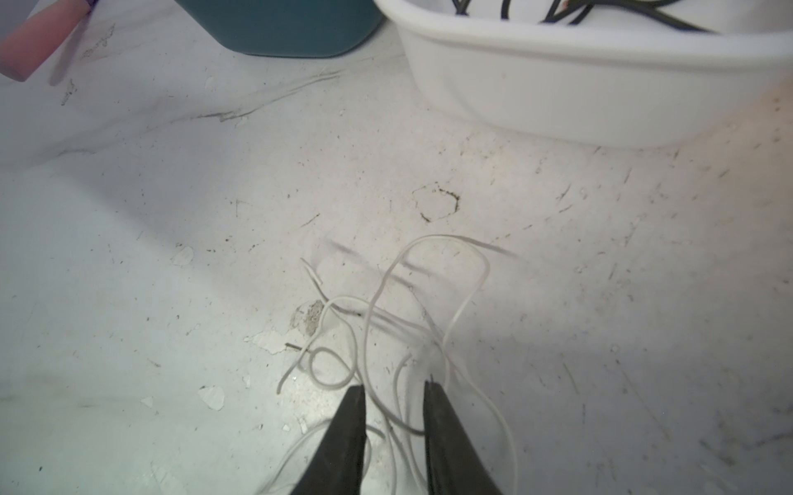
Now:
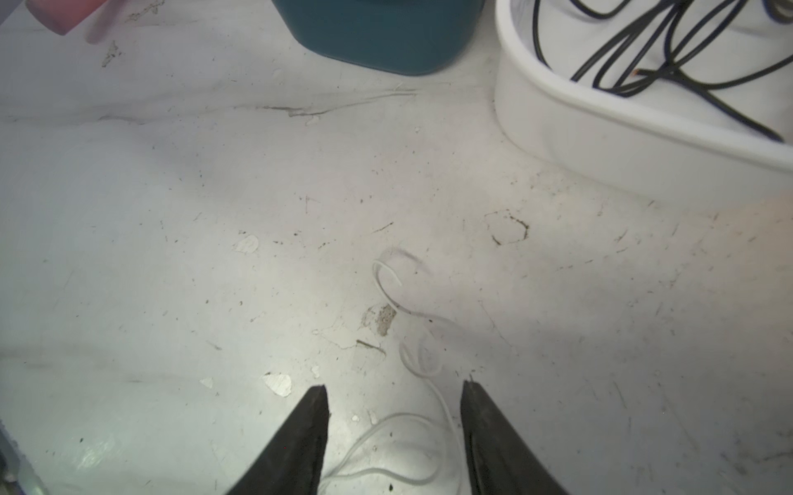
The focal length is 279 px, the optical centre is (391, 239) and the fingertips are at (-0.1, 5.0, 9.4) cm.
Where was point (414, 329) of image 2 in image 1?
[342, 325]
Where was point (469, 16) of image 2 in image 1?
out of view
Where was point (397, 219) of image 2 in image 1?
[323, 209]
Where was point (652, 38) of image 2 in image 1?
out of view
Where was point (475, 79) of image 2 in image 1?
[398, 48]
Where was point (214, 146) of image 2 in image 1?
[154, 163]
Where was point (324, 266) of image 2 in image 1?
[253, 269]
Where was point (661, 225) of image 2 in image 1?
[610, 173]
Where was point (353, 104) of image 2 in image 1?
[279, 98]
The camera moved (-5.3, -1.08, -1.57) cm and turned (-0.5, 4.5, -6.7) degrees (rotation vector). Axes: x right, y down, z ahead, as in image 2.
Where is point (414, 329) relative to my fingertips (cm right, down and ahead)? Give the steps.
In image 1: (342, 325)
Lens distortion: small
With the camera's turn undone = (342, 325) rotated by (0.5, -4.5, 6.7) degrees = (309, 316)
Shift in x = 309 - 414 = -105 px
Pixels from centre = 309 - 391 = -82 px
Depth = (focal length · move right - pixels from centre · move ahead) / shift = (279 · (-5.3) - (-82) · (-1.57)) / (-105) = (-1478.7 - 128.74) / (-105) = -1607.44 / (-105) = 15.3 cm
Right of the camera ≈ 1.2 cm
Down from the camera ≈ 4.7 cm
Offset = (right, down, depth) - fingertips = (1.2, 4.7, 15.3) - (-0.1, 5.0, 9.4) = (1.3, -0.3, 5.9) cm
Between the fingers? no
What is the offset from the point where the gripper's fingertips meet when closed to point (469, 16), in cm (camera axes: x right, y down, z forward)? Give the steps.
In image 1: out of view, so can't triangulate
Depth ≈ 15.9 cm
Right of the camera ≈ 4.4 cm
Down from the camera ≈ -11.9 cm
Offset = (right, down, depth) - fingertips = (4.4, -11.9, 15.9) - (-0.1, 5.0, 9.4) = (4.5, -16.9, 6.5) cm
Between the fingers? no
